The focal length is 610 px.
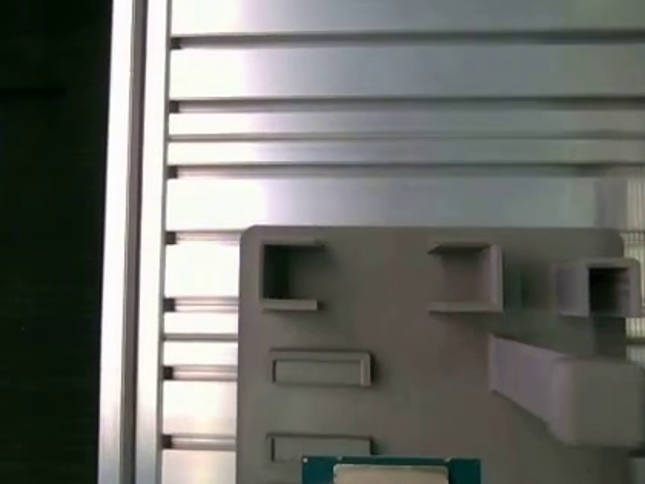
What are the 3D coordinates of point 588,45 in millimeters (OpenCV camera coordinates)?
(156, -115, 356)

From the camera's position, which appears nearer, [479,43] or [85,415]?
[479,43]

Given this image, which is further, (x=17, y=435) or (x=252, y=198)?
(x=17, y=435)

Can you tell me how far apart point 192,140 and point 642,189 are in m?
0.264

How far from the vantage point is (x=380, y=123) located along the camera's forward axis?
36.0cm

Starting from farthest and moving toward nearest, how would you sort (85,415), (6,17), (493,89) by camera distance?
(6,17) → (85,415) → (493,89)

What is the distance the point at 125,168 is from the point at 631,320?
0.308m

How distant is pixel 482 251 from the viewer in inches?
12.73

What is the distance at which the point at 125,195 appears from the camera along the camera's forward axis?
1.186ft

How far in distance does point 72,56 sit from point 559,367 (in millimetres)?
1275

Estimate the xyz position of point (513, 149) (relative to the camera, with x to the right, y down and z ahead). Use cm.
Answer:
(11.1, -5.3, 35.4)

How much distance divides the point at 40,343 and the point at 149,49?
3.297 ft

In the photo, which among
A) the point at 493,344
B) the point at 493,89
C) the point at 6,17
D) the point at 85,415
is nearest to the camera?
the point at 493,344

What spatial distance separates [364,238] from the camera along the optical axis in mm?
348

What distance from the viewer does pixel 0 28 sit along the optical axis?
1.264 m

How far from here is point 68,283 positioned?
1.212 metres

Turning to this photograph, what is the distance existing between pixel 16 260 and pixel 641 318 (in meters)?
1.190

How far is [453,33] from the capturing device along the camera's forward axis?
0.361 meters

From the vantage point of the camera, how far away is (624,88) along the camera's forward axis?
0.353m

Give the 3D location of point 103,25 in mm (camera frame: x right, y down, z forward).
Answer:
(-452, -447, 1252)

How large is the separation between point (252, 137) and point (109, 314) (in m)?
0.135

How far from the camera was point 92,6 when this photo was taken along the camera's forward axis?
125.6cm
